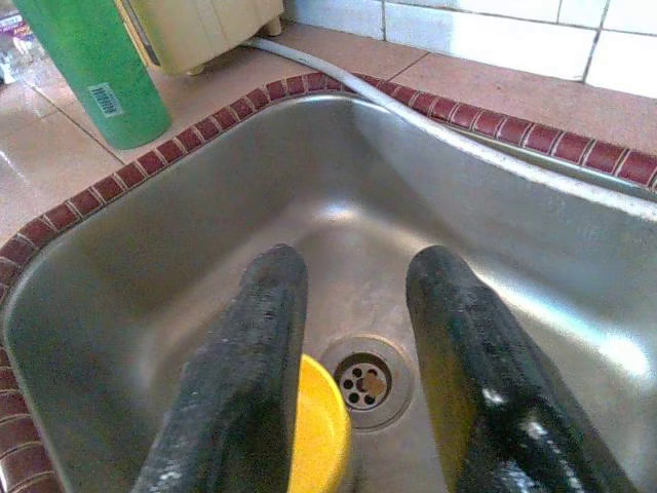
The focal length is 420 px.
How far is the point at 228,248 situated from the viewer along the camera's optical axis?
424 mm

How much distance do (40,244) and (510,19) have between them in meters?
0.384

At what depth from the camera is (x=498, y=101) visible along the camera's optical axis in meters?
0.311

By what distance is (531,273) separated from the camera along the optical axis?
332 millimetres

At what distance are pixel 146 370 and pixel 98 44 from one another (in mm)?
266

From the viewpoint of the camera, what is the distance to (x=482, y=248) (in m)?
0.355

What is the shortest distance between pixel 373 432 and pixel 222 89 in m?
0.333

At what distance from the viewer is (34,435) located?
20.4cm

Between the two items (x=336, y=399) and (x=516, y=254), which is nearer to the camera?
(x=336, y=399)

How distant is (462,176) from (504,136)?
0.139 ft

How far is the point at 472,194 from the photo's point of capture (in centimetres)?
32.0

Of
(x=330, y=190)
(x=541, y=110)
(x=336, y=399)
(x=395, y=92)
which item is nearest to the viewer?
(x=336, y=399)

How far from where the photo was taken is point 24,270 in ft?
0.948

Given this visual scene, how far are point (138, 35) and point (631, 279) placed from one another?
43.1 centimetres

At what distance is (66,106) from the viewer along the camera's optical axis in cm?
43.6

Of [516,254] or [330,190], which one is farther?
[330,190]

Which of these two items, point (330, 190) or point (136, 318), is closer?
point (136, 318)

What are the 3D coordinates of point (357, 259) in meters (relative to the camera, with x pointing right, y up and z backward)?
(0.032, -0.019, -0.432)

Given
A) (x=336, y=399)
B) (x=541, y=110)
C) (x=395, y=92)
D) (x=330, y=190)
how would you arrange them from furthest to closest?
1. (x=330, y=190)
2. (x=395, y=92)
3. (x=541, y=110)
4. (x=336, y=399)

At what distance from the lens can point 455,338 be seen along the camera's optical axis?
0.068 metres

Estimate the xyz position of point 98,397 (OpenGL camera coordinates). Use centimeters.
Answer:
(-17.4, -12.0, -31.8)

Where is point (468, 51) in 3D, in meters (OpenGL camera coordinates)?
(0.121, 0.161, -0.353)

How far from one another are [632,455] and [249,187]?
359 mm
